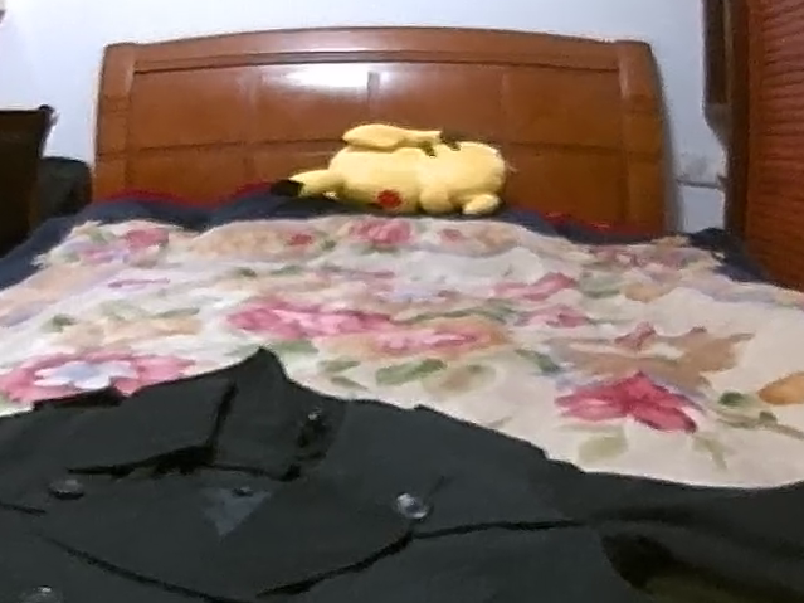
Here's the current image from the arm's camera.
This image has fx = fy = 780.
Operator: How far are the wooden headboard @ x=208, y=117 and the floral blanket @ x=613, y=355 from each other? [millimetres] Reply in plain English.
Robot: The straight-line distance between the wooden headboard @ x=208, y=117 and the floral blanket @ x=613, y=355 is 1400 millimetres.
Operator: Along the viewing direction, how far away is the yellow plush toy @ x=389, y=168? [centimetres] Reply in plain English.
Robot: The depth of the yellow plush toy @ x=389, y=168 is 162.6 centimetres.
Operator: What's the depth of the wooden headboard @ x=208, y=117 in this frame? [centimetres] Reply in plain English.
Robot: From the lens, the wooden headboard @ x=208, y=117 is about 187.3 centimetres away.
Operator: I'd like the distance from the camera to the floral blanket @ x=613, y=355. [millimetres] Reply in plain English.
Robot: The estimated depth of the floral blanket @ x=613, y=355 from the camera is 766 millimetres.
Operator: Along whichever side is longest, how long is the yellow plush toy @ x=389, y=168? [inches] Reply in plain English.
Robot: Lengthwise, the yellow plush toy @ x=389, y=168 comes in at around 15.0 inches.
